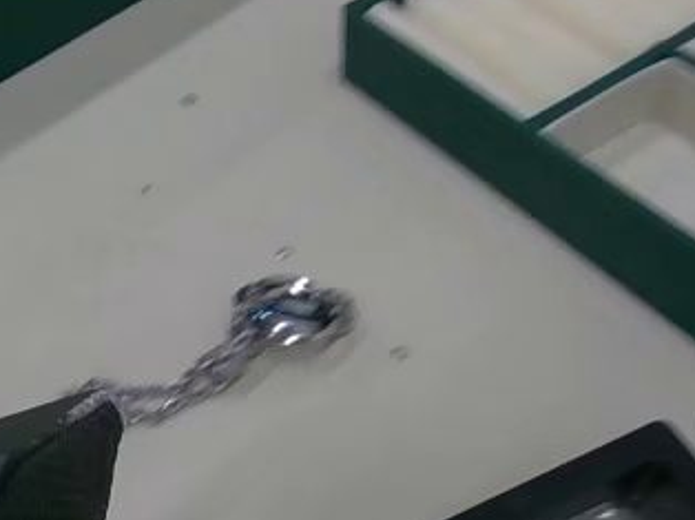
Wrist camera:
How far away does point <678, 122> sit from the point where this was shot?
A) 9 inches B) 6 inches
A
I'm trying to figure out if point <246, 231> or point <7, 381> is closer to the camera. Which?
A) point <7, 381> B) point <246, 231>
A
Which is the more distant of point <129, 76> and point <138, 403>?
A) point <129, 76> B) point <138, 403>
A
